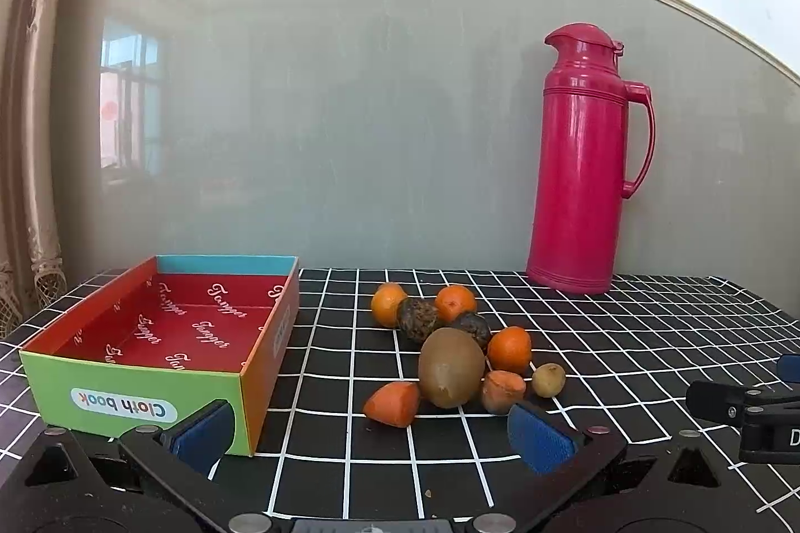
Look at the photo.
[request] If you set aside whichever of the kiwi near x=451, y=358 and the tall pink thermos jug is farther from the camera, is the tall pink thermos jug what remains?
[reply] no
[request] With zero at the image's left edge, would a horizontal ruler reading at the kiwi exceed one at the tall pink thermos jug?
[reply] no
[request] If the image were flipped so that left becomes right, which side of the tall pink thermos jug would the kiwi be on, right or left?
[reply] right
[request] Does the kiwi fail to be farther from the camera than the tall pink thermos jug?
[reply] yes
